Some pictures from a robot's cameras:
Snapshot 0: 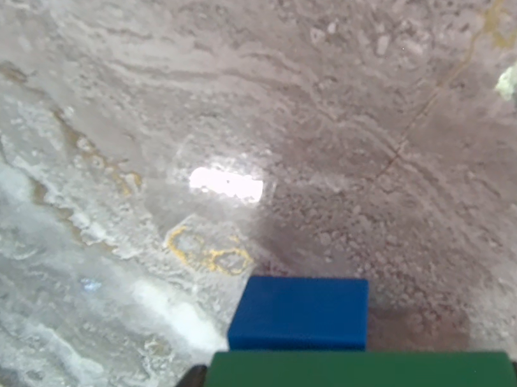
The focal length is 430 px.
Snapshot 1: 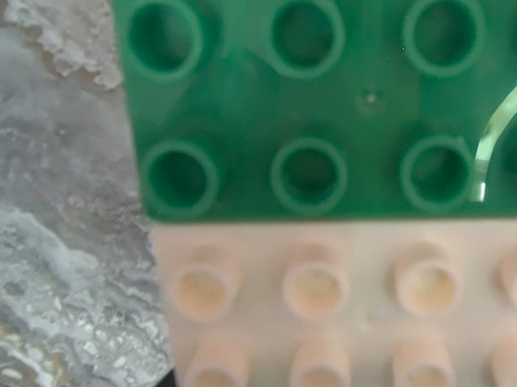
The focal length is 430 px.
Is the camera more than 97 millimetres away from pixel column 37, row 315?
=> Yes.
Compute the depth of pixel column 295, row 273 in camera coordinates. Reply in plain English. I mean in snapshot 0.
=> Pixel column 295, row 273 has a depth from the camera of 116 millimetres.
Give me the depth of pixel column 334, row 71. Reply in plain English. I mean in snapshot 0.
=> The photo places pixel column 334, row 71 at a depth of 89 millimetres.
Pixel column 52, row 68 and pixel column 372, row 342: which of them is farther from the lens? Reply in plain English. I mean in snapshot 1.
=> Given pixel column 52, row 68 and pixel column 372, row 342, the farther one from the lens is pixel column 52, row 68.
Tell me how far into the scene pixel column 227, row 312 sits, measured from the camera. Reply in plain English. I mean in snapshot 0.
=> Pixel column 227, row 312 is at a depth of 128 millimetres.
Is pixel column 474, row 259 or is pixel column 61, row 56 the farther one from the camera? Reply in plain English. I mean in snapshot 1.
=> Checking pixel column 474, row 259 against pixel column 61, row 56, the farther from the camera turns out to be pixel column 61, row 56.
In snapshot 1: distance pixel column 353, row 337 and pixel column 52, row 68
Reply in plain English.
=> The distance separating pixel column 353, row 337 and pixel column 52, row 68 is roughly 82 millimetres.
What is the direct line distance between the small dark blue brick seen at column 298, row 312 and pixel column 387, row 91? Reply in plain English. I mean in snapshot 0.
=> A string stretched from the small dark blue brick seen at column 298, row 312 to pixel column 387, row 91 would measure 53 millimetres.
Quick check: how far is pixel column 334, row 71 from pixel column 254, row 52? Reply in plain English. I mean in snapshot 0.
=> From pixel column 334, row 71 to pixel column 254, row 52 it is 17 millimetres.
